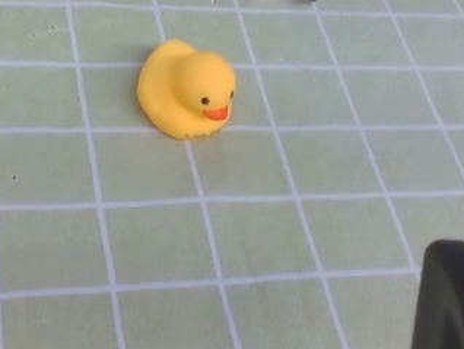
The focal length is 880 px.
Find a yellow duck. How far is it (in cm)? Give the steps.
Location: (186, 83)
Edges: (170, 137), (200, 51)
Apparent size = sqrt((200 - 170)^2 + (137 - 51)^2) = 91 px
True size ≈ 4.3 cm
Distance from the camera = focal length * true size / apparent size = 880 * 4.3 / 91 = 41.6 cm
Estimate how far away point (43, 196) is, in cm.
38.7
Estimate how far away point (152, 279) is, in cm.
37.5
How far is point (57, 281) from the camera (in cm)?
36.4
